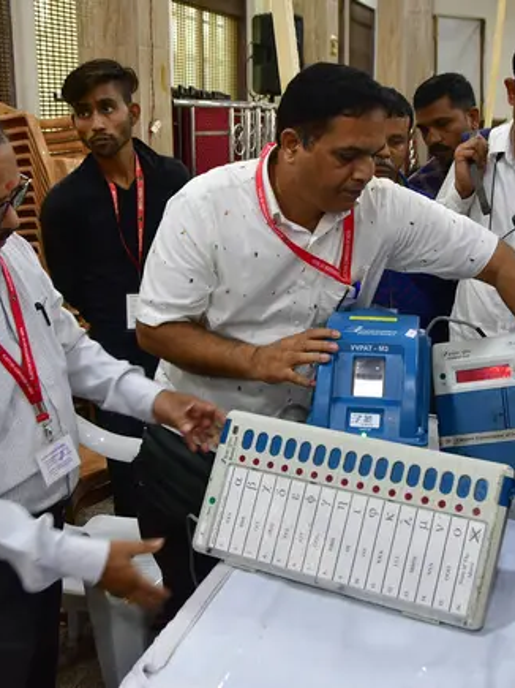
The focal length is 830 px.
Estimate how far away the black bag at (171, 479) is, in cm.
151.4
